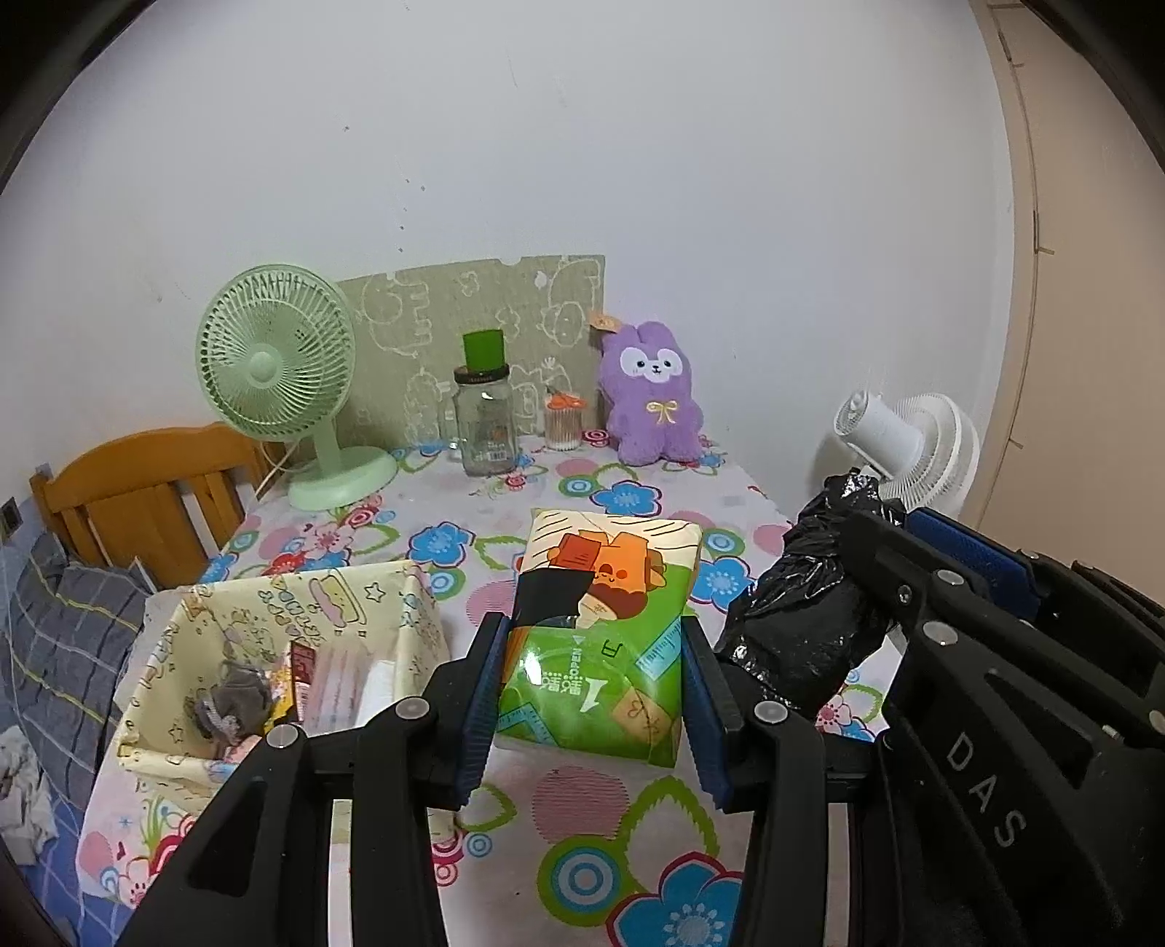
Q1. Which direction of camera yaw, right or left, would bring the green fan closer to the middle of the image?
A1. Left.

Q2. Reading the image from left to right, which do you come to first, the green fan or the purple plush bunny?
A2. The green fan.

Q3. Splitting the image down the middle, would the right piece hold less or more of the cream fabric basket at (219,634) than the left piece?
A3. Less.

